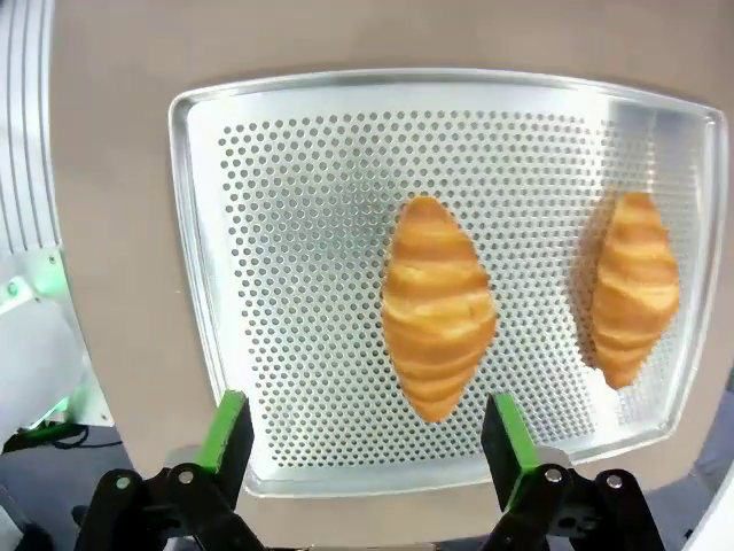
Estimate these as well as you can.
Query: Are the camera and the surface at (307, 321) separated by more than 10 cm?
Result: yes
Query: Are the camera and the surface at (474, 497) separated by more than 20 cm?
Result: yes
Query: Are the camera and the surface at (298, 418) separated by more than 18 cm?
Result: yes
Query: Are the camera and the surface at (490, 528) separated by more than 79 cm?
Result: no
